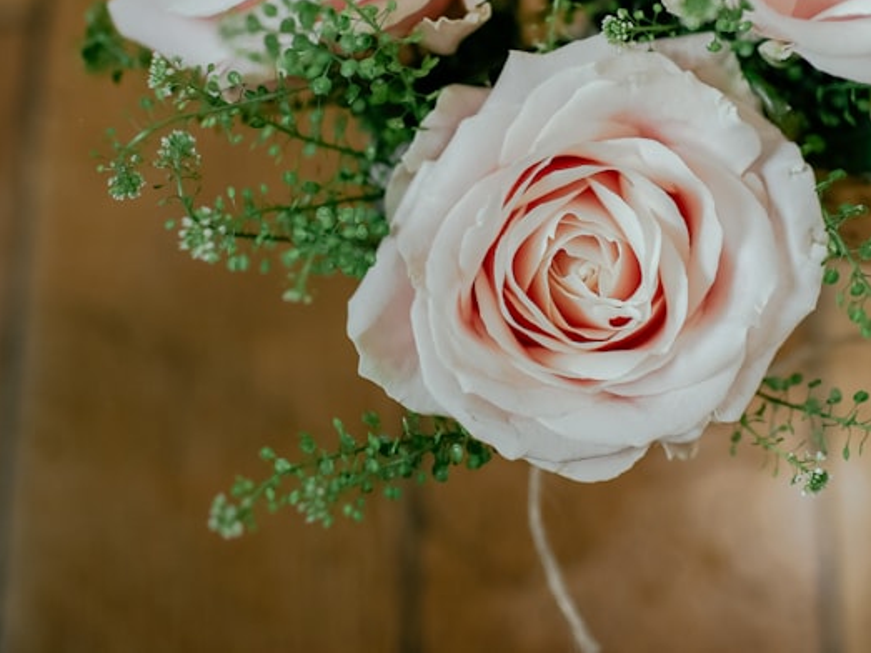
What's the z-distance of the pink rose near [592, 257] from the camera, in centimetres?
I'd say 36.4 cm.
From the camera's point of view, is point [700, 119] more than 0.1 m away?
yes
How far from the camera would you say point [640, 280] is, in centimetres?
That's 36.5 cm.
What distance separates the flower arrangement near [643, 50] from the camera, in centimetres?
Looks like 35.7 cm.
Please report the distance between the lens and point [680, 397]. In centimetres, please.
The camera is 35.2 cm from point [680, 397].
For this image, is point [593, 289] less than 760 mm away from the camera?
yes
